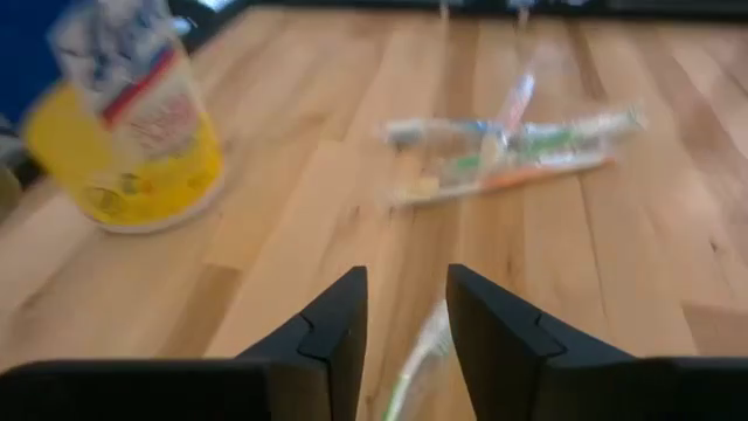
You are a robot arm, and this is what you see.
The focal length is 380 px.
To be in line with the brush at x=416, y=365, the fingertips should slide 11 millimetres right.
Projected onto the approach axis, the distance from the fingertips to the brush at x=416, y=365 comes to 66 millimetres.
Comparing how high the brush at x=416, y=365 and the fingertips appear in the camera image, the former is lower.
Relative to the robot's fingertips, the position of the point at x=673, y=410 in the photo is lower.
